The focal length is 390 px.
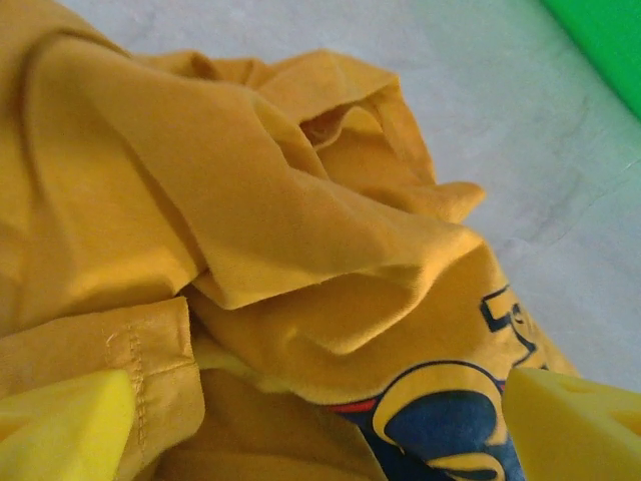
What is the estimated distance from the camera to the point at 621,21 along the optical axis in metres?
0.325

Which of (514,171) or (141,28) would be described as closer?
(141,28)

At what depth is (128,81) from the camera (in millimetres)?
92

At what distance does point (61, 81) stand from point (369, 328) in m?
0.099

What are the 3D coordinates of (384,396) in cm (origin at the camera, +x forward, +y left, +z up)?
(11.1, -2.0, -4.4)

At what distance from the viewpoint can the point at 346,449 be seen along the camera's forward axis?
0.411ft

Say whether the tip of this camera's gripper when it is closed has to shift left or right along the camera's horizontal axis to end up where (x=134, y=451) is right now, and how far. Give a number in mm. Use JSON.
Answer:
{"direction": "left", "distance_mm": 44}

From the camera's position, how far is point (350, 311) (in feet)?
0.365

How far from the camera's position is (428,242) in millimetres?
104

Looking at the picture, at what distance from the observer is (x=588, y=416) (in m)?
0.067

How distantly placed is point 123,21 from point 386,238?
0.236 m

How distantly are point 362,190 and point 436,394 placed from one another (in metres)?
0.087

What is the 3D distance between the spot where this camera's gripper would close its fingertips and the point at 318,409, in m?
0.042

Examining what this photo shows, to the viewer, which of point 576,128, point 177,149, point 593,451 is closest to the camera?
point 593,451

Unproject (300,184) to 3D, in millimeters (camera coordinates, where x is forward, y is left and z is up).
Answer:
(93, 3, 13)

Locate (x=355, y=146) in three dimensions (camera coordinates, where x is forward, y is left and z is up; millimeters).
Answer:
(177, -18, 43)

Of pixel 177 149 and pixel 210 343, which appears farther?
pixel 210 343

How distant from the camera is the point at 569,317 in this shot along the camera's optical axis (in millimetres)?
233

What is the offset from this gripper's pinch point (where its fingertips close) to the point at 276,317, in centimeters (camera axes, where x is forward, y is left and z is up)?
(2.6, 1.2, 1.3)

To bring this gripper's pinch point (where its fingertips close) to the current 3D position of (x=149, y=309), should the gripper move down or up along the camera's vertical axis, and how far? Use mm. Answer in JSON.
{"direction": "up", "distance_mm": 18}

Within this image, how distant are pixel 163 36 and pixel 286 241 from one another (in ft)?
0.691

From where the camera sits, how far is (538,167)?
0.924 ft

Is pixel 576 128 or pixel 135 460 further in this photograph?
pixel 576 128

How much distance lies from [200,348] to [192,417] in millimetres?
31

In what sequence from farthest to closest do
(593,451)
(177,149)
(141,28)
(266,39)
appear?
1. (266,39)
2. (141,28)
3. (177,149)
4. (593,451)

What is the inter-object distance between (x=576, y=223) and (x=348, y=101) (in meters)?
0.205

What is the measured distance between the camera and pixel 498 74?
1.038ft
